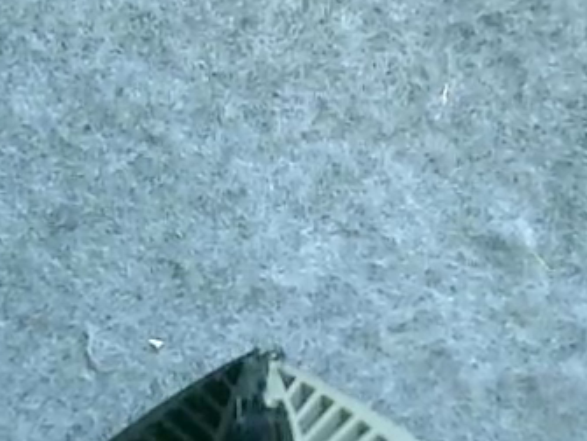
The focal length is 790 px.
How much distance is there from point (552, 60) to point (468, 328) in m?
0.056

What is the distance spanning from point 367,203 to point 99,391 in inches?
2.69

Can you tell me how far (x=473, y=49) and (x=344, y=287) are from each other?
0.180 feet

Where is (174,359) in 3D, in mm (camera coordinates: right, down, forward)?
(-25, 29, 164)

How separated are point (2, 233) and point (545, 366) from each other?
0.116m

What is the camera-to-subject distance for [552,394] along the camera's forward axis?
0.509ft

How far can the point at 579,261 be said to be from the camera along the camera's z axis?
0.156m

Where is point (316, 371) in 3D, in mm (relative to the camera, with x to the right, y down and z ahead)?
(5, 31, 160)

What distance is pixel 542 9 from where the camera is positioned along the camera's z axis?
0.160 m

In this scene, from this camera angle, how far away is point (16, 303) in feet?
0.555

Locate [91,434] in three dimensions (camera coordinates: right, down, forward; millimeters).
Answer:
(-42, 45, 166)

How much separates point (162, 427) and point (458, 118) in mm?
87

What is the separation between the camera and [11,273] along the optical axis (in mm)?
170

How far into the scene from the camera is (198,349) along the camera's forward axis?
0.537 ft

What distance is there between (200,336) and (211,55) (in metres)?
0.059

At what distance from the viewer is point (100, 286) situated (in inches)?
6.58

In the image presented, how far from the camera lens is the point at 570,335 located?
15.5cm

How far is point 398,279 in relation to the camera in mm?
159
